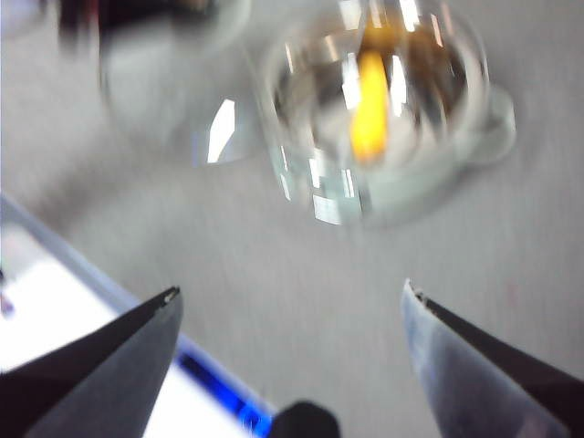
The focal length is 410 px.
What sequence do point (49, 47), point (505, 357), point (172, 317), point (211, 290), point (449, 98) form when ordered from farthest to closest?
1. point (49, 47)
2. point (211, 290)
3. point (449, 98)
4. point (172, 317)
5. point (505, 357)

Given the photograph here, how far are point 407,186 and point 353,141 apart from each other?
0.10 meters

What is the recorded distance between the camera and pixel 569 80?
53.6 cm

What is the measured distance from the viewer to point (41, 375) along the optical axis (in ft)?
0.23

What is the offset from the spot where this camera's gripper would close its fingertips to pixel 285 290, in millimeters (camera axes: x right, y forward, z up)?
(-17, 350, -60)

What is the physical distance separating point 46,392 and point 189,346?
1.424ft

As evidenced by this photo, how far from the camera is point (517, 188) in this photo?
49.1cm

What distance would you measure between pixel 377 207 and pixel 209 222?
22.1cm

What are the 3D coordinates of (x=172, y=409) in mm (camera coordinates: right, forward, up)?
(-138, 449, -208)

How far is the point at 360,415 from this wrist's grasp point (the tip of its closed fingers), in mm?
343

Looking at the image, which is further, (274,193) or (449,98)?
(274,193)

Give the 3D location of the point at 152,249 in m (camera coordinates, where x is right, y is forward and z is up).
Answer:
(-0.188, 0.528, -0.041)

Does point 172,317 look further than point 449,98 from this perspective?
No

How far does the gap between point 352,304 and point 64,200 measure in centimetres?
42.1

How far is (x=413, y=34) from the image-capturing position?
0.46m

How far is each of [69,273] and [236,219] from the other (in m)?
0.22

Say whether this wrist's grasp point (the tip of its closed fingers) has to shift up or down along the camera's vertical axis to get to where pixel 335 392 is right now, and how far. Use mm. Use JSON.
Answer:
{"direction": "down", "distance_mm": 158}

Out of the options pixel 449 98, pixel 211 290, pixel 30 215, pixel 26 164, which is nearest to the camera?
pixel 449 98

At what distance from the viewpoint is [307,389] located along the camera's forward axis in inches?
17.25

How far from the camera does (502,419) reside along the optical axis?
3.26 inches

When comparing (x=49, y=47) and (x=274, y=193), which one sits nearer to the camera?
(x=274, y=193)

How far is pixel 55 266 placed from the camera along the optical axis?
0.54 m

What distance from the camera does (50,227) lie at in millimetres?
561

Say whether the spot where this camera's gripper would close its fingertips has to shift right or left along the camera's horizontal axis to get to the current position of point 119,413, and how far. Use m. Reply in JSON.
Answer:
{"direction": "left", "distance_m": 0.039}

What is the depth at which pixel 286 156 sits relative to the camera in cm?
42.5

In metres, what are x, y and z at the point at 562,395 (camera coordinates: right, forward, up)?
(0.043, 0.068, -0.029)

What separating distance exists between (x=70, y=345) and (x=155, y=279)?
0.44 meters
